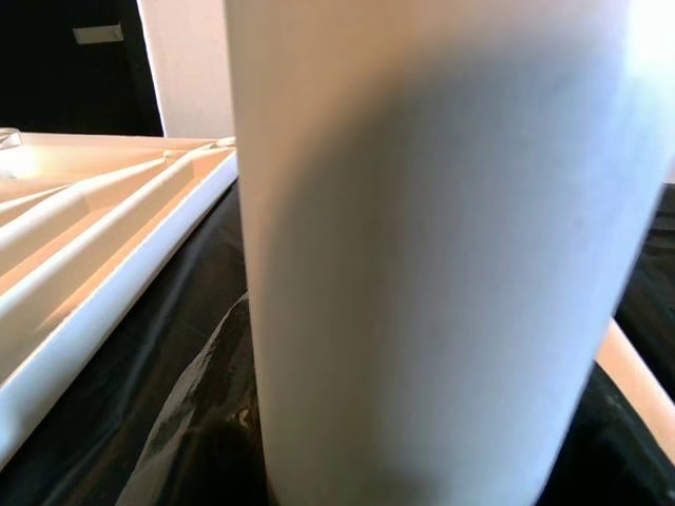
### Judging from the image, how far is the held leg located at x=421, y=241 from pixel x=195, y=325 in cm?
28.1 cm

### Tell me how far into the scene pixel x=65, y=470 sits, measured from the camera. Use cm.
19.5 cm

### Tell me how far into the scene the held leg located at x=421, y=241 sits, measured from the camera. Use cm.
4.8 cm

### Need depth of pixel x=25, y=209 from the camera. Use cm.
45.0 cm

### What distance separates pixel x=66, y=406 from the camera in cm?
22.7 cm

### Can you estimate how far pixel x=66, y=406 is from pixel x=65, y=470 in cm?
4.2 cm

